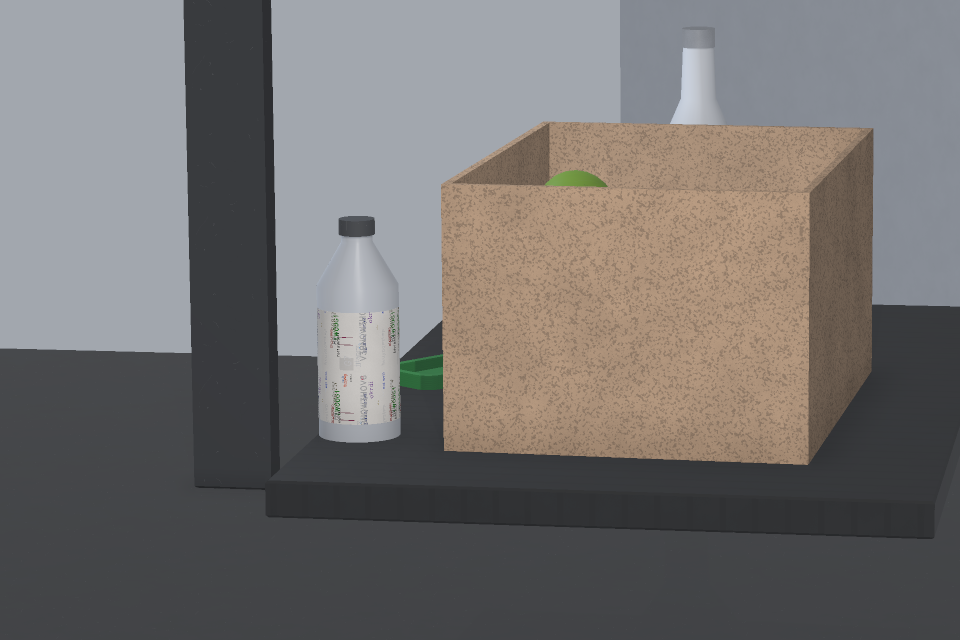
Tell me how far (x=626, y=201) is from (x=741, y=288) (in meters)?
0.115

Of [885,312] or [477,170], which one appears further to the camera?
[885,312]

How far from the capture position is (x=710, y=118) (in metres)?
3.574

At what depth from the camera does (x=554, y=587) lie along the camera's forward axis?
20.432 feet

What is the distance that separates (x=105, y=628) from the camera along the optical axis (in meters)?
6.003

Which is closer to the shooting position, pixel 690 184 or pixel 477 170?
pixel 477 170

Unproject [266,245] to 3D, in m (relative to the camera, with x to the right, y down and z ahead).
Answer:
(-0.371, -0.129, 6.855)

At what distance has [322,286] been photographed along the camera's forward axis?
3.258m

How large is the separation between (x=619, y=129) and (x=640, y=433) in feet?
1.470

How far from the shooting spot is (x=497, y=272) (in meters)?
3.192

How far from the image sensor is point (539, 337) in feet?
10.479

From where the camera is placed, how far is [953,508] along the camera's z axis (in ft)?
22.127

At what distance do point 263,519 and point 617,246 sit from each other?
3.600 meters

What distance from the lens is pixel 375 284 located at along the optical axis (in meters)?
3.247

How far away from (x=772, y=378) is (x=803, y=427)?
0.046 meters

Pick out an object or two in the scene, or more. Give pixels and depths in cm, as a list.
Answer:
- bottle (358, 340): 324.8 cm

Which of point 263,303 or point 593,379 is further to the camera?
point 263,303

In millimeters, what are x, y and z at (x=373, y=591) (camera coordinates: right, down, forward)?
(-168, 427, 6214)
